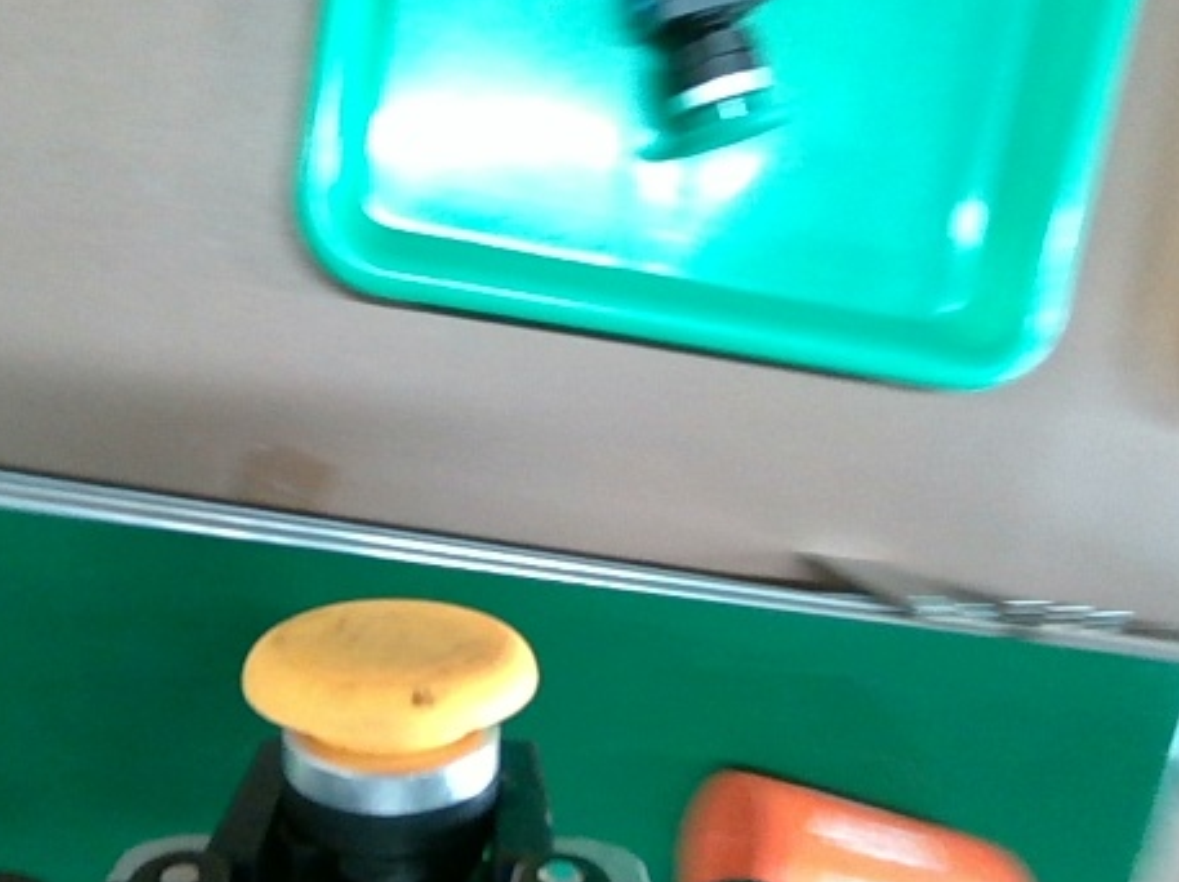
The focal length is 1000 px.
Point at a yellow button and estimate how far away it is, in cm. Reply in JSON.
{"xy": [385, 679], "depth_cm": 13.0}
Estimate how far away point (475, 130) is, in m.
0.319
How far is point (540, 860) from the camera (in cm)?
11.9
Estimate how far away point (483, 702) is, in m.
0.129
